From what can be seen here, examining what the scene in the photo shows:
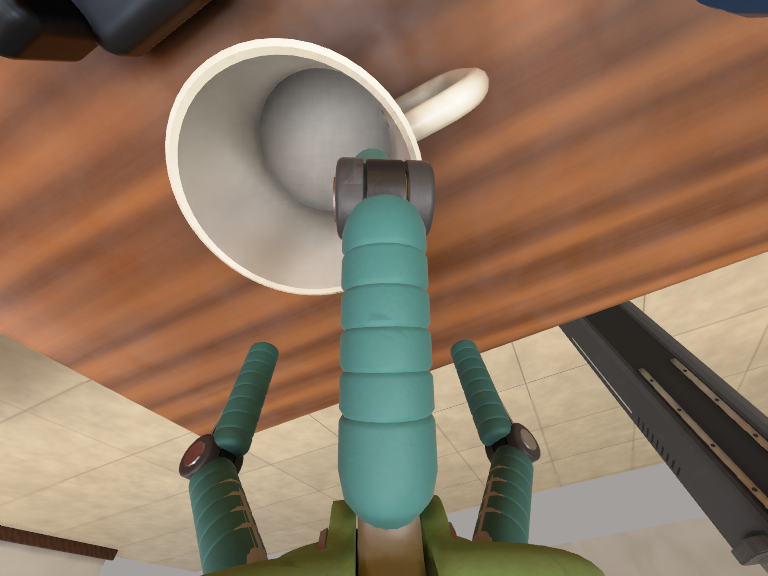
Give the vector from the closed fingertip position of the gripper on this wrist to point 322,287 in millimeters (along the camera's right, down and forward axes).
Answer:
(-21, -7, 1)

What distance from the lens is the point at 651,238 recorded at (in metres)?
0.239

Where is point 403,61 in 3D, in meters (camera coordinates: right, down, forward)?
(0.011, -0.125, 0.160)

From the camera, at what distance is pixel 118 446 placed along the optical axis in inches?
69.62

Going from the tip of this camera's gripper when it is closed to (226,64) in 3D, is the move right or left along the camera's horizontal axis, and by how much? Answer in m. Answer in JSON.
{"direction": "left", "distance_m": 0.038}

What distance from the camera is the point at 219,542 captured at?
0.074m

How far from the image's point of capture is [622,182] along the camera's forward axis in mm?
209

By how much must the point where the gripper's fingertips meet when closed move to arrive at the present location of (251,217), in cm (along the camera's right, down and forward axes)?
(-6.0, -4.3, 1.5)

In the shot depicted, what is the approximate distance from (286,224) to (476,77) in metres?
0.116

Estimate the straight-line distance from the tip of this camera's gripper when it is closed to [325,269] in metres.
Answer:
0.030

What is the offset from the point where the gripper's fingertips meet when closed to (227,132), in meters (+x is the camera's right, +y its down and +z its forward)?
(-0.062, -0.076, -0.002)

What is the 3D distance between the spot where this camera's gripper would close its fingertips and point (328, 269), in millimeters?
29

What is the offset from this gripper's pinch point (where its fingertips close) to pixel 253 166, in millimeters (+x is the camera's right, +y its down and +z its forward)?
(-67, -76, 32)

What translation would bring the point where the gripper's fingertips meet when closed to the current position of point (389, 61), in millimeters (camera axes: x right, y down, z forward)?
(10, -132, 29)

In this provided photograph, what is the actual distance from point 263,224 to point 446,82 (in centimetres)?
11.1

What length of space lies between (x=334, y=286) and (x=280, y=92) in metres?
0.116

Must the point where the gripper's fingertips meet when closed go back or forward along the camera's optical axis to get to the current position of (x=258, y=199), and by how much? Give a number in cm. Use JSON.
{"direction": "forward", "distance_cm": 2.8}

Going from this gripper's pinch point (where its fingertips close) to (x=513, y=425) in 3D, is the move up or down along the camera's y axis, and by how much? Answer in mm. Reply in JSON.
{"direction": "down", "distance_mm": 47}

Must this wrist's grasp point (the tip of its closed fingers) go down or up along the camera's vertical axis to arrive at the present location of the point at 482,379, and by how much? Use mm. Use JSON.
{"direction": "down", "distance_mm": 33}

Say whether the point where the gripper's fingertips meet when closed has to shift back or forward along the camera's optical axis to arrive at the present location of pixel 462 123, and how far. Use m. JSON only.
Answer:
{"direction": "forward", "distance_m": 0.049}
